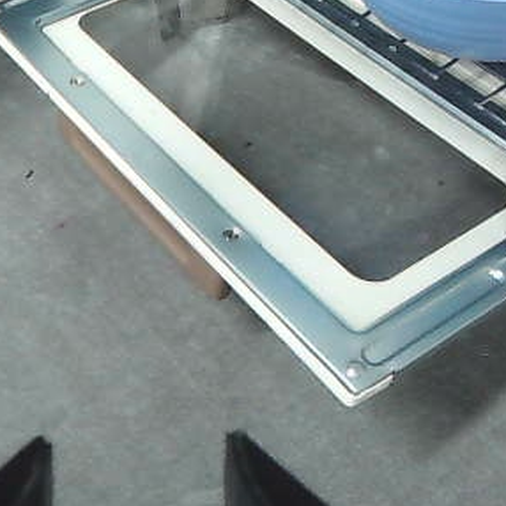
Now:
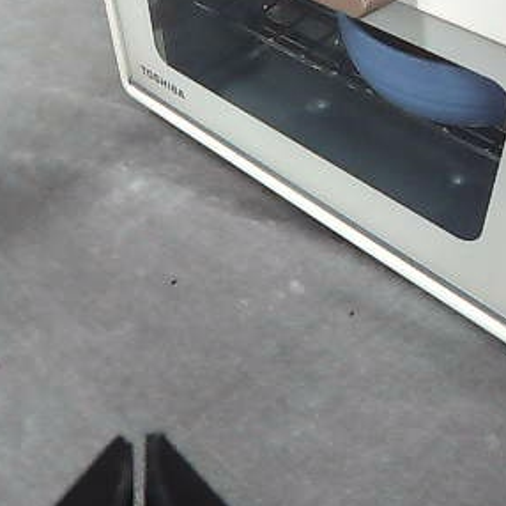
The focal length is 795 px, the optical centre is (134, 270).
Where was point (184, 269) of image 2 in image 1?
[261, 131]
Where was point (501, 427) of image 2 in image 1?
out of view
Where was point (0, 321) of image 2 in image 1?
[65, 180]
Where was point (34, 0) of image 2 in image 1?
out of view
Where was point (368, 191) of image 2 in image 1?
hidden
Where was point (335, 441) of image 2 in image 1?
hidden
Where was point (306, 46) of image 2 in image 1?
out of view
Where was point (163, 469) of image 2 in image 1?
on the gripper
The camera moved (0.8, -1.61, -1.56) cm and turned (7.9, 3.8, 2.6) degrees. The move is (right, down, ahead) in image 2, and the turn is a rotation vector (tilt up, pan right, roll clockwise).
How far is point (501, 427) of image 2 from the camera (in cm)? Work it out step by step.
In image 1: out of view, so can't triangulate
Estimated depth ≈ 37.4 cm
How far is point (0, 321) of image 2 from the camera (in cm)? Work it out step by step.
In image 1: (65, 180)
Lens distortion: small
Without the rotation = (65, 180) rotated by (-7.9, -3.8, -2.6) degrees = (10, 294)
Parallax in y = 294 − 321 = -27 px
Pixels from centre = 294 − 270 = 24 px
Depth = (focal length × move down − pixels from centre × move ahead) / parallax = (795 × (-1.61) − 24 × (-1.56)) / (-27) = (-1279.95 − (-37.44)) / (-27) = -1242.51 / (-27) = 46.0 cm
